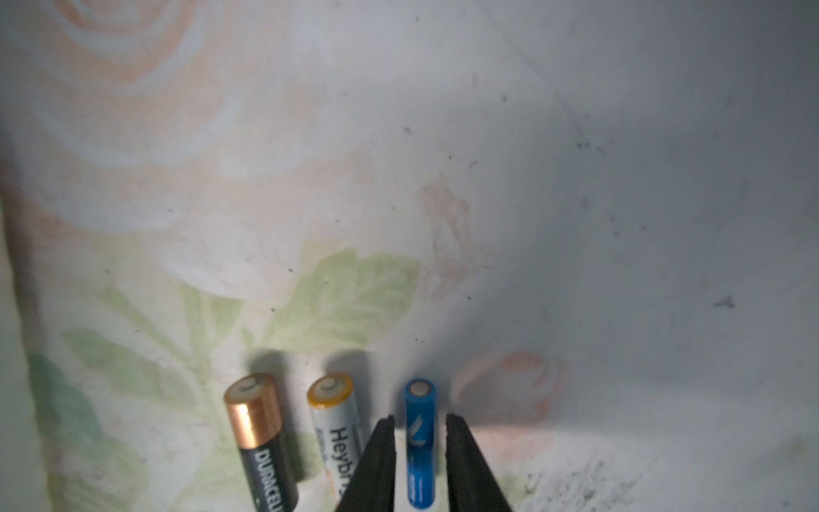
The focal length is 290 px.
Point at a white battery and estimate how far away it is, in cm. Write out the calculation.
Position in the image: (331, 393)
Opposite edges: (318, 442), (360, 433)
Size in the image = √((360 − 318)² + (442 − 433)²) = 43 px
True size ≈ 1.3 cm
Distance from the camera = focal length × true size / size in the image = 290 × 1.3 / 43 = 8.8 cm
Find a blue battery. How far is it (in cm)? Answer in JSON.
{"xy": [419, 393], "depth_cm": 9.2}
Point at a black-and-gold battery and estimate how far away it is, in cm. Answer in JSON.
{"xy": [251, 402], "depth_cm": 8.7}
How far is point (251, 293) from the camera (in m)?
0.089
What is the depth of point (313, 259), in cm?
8.6
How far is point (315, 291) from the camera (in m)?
0.088
